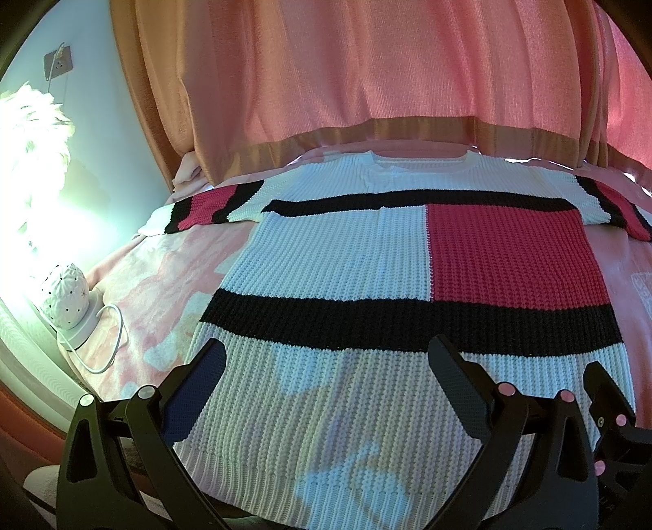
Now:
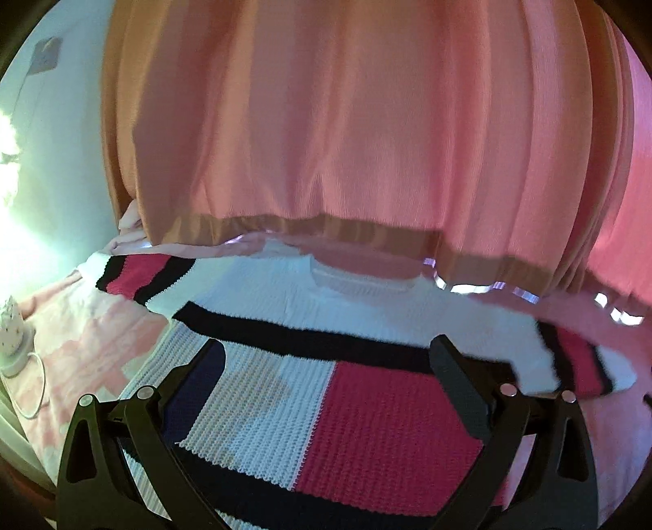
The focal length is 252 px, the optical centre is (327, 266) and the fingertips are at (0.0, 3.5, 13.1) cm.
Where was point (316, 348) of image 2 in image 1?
[404, 200]
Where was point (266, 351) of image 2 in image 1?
[362, 209]
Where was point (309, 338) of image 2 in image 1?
[395, 196]
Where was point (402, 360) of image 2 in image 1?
[479, 199]
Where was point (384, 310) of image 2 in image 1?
[450, 174]
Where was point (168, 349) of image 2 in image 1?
[264, 235]
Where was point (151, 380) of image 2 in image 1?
[251, 263]
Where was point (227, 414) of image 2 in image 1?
[343, 259]
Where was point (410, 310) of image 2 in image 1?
[470, 171]
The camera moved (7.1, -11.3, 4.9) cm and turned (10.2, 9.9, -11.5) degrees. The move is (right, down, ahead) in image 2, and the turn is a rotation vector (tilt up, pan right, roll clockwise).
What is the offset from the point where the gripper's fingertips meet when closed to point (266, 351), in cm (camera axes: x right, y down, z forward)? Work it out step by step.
In image 1: (362, 209)
Lens distortion: too large to triangulate
Depth: about 28.3 cm
Right of the camera: about -7.3 cm
Down from the camera: about 10.2 cm
Offset = (right, down, depth) - fingertips = (-7.3, 10.2, 28.3) - (0.0, 3.5, 13.1) = (-7.3, 6.7, 15.2) cm
Between the fingers? no
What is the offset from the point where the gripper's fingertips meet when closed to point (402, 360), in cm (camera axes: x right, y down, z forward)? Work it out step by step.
In image 1: (479, 199)
Lens distortion: too large to triangulate
Depth: about 28.2 cm
Right of the camera: about 9.1 cm
Down from the camera: about 11.4 cm
Offset = (right, down, depth) - fingertips = (9.1, 11.4, 28.2) - (0.0, 3.5, 13.1) = (9.1, 7.9, 15.1) cm
Between the fingers? no
